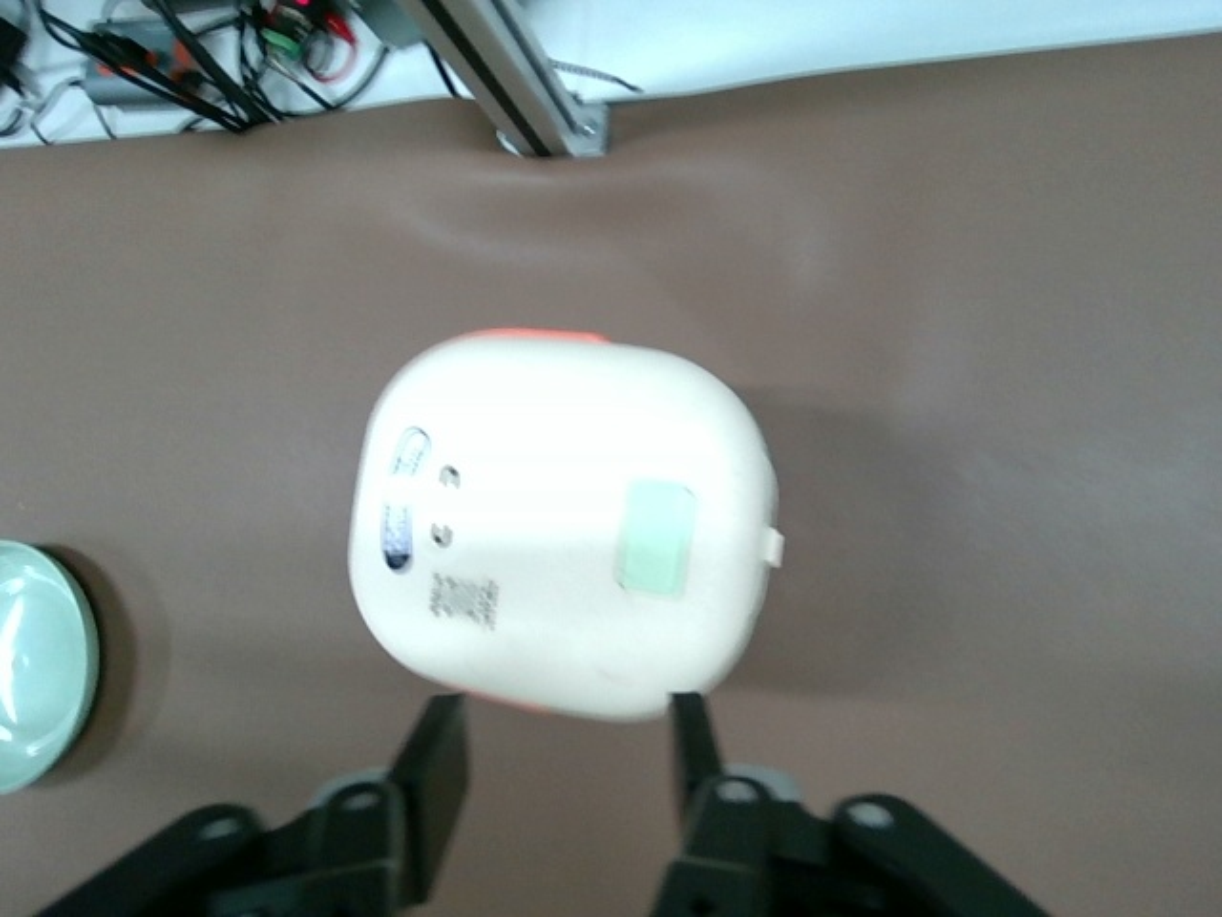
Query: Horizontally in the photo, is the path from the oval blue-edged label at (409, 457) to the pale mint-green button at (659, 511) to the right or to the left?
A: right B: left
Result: A: right
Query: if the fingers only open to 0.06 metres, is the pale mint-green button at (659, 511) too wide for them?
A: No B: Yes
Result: A: No
